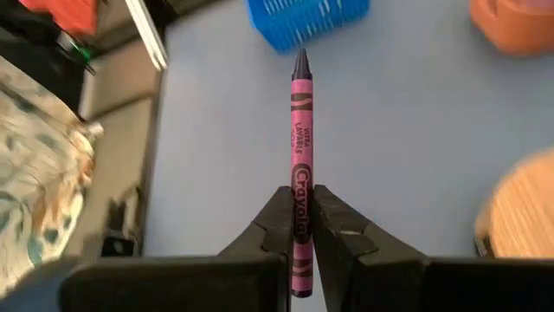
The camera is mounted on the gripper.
ok so the spot at pixel (243, 97) and the spot at pixel (479, 237), which one is further away from the camera in this shot
Return JSON. Answer: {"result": "spot at pixel (243, 97)"}
Estimate how far from the lens the purple crayon at (301, 148) is. [inches] Return JSON. Answer: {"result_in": 4.1}
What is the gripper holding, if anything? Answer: It is holding a crayon with a pinkish-purple wrapper and a dark tip.
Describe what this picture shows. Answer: A dark gripper holds a crayon with a pinkish-purple wrapper above a grey-blue surface, with a blue basket, an orange object and a round tan object around it and some patterned fabric at the left.
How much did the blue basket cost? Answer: Can't tell from the photo.
